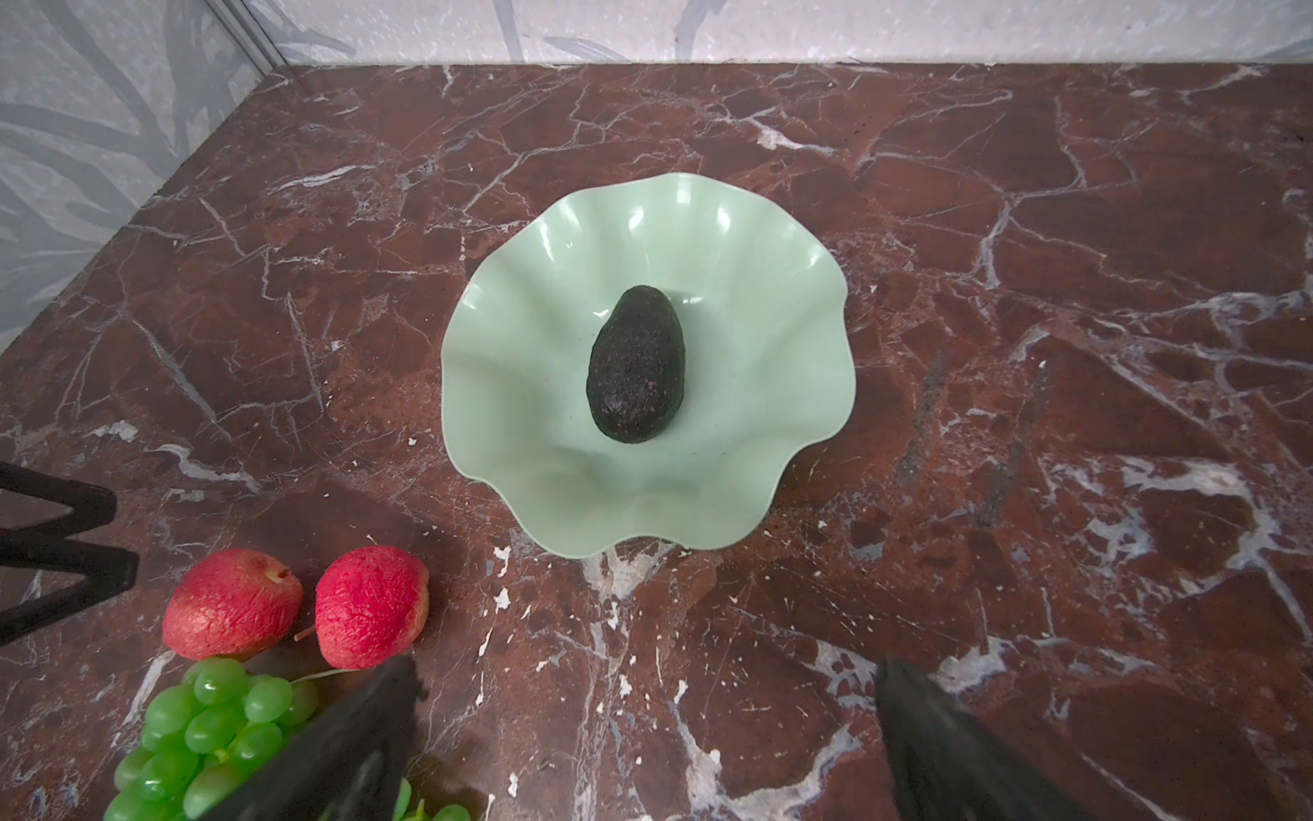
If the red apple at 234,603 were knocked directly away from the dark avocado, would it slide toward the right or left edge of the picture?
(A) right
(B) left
B
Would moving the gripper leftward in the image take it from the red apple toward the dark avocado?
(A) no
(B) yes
A
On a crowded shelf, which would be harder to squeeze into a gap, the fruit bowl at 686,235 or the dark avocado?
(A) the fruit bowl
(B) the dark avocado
A
